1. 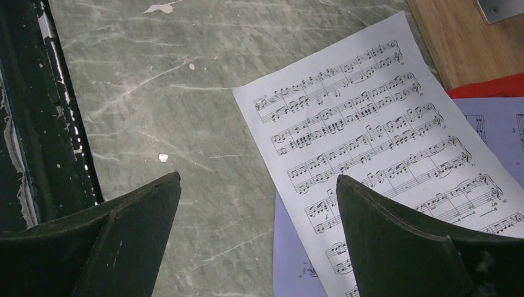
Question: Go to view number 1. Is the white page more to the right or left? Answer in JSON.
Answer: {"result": "right"}

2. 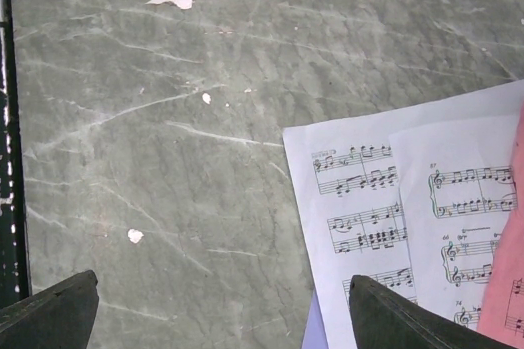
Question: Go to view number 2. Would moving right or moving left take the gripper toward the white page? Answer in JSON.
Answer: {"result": "right"}

